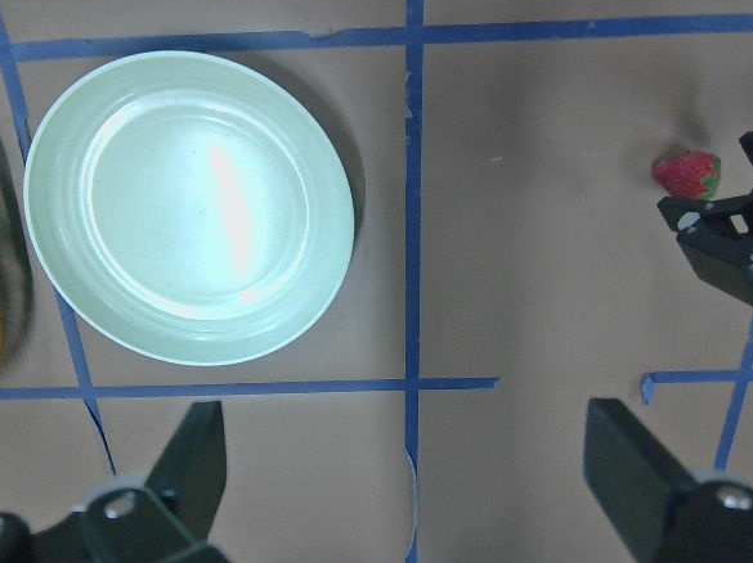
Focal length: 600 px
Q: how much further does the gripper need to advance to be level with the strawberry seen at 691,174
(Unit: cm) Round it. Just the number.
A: 21
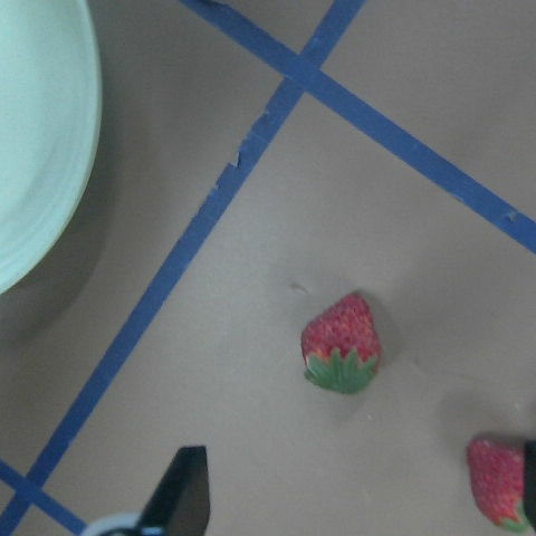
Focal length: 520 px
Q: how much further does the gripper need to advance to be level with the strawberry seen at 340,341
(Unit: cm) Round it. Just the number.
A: 3
